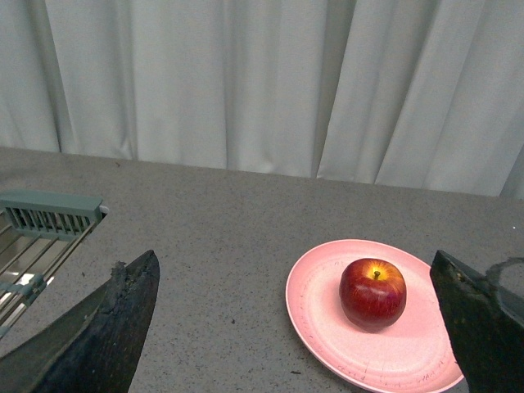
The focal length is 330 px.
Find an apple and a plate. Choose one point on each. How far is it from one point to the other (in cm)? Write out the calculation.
Apple: pixel (372, 290), depth ≈ 36.6 cm
Plate: pixel (408, 358), depth ≈ 37.3 cm
Offset across the image ≈ 9.3 cm
Depth offset = 37.3 − 36.6 = 0.7 cm
Total distance = √(offset across the image² + depth offset²) = √(9.3² + 0.7²) = 9.3 cm
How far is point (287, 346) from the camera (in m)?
0.383
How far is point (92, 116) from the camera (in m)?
0.714
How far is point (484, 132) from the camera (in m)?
0.628
